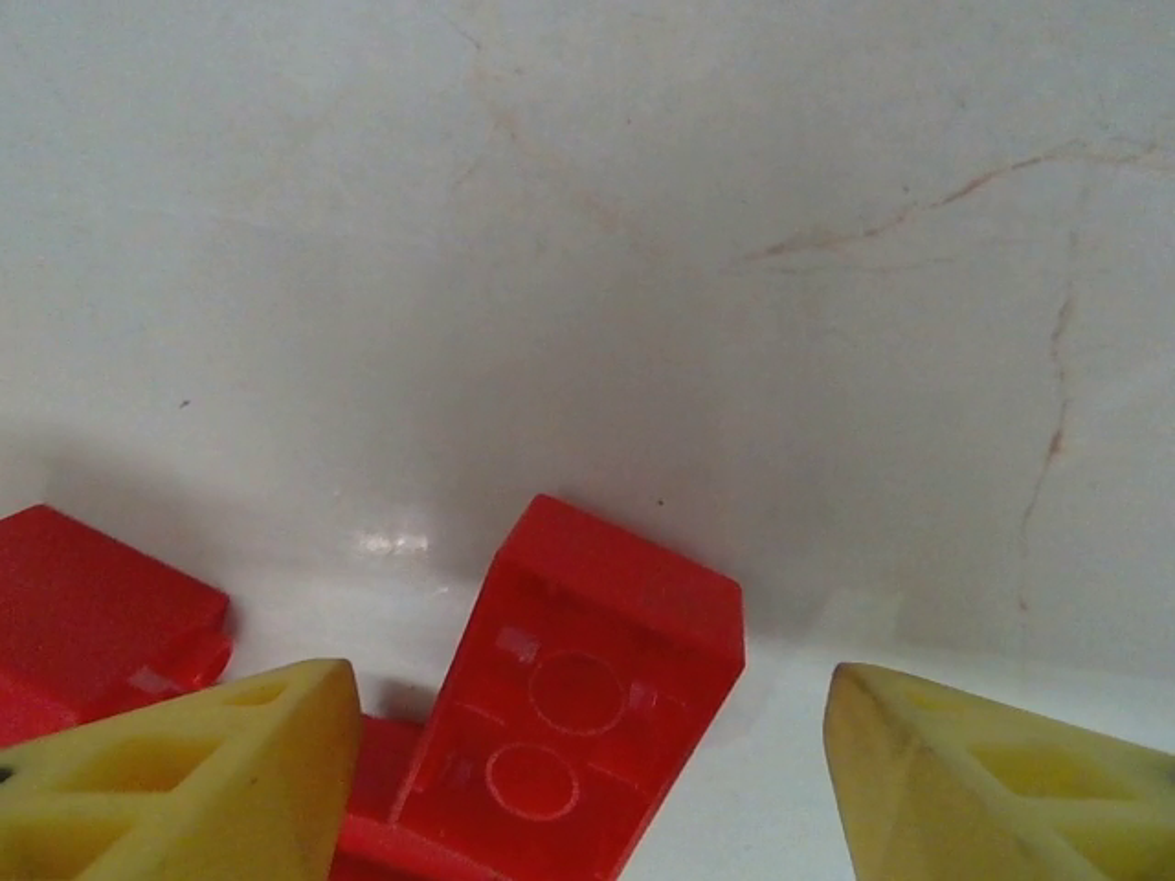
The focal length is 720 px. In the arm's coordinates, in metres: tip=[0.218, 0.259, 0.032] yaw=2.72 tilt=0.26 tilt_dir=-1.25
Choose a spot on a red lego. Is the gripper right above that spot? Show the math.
Red lego: at (579, 707)
Going straight down, the gripper lands at: (594, 698)
Gap right in the image ≈ -0.002 m
Gap up in the image ≈ 0.001 m
Image right, in the arm's axes = (cos(yaw), sin(yaw)) = (cos(2.72), sin(2.72)) = (-0.912, 0.409)
Image up, in the arm's axes = (-sin(yaw), cos(yaw)) = (-0.409, -0.912)
Move = gap right × image right + gap up × image up = -0.002 × (-0.912, 0.409) + 0.001 × (-0.409, -0.912) = (0.001, -0.002) m
Target = tip + move = (0.218, 0.259) + (0.001, -0.002) = (0.219, 0.257) m
Distance to move = √(0.001² + (-0.002)²) = 0.002 m
Lined up (within 0.02 m)? 0.002 < 0.02, so yes
